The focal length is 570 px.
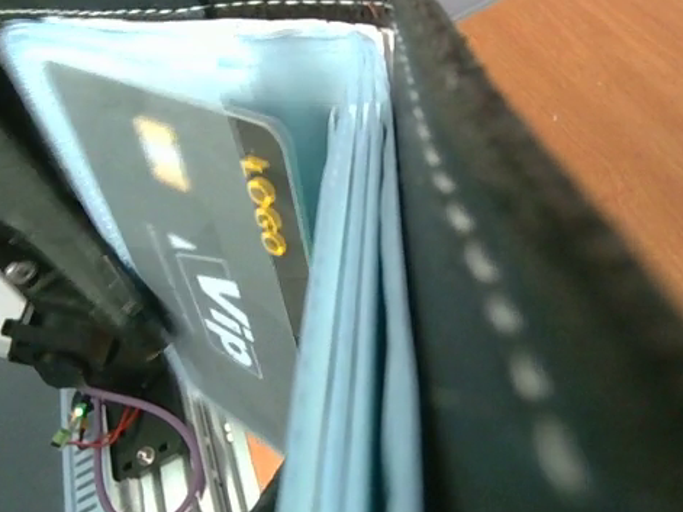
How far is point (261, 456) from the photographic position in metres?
0.483

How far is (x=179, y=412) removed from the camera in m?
0.521

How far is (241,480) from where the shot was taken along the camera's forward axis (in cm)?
47.9

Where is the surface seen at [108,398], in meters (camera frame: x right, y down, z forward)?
(-0.204, 0.124, 0.517)

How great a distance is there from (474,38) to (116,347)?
1.644 feet

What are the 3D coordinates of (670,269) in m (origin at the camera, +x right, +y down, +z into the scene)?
(0.263, 0.011, 0.439)

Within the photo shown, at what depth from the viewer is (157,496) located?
0.493m

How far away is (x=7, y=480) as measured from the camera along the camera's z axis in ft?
1.815

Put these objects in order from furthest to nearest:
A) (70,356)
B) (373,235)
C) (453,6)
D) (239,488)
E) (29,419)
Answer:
(453,6), (29,419), (239,488), (70,356), (373,235)

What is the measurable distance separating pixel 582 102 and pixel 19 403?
0.641 meters

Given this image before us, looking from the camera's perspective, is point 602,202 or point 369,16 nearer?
point 369,16

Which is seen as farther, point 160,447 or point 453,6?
point 453,6

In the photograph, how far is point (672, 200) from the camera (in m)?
0.467

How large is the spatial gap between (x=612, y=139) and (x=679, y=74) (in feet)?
0.331

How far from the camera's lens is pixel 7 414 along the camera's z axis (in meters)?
0.593

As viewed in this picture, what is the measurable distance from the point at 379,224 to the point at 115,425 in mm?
535

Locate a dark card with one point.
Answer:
[206, 277]

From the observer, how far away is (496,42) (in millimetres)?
631
